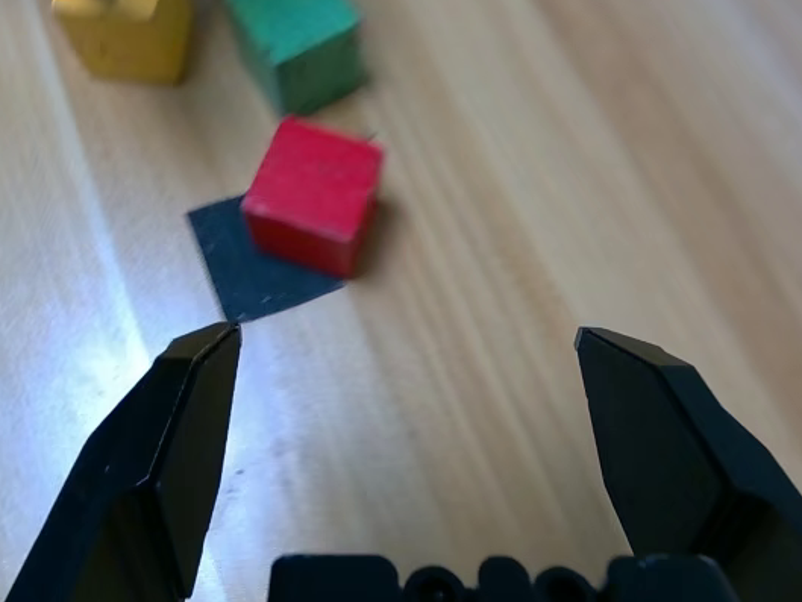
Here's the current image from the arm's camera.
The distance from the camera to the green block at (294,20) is 22.8 cm.
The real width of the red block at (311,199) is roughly 4.1 cm.
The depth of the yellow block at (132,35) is 23.5 cm.
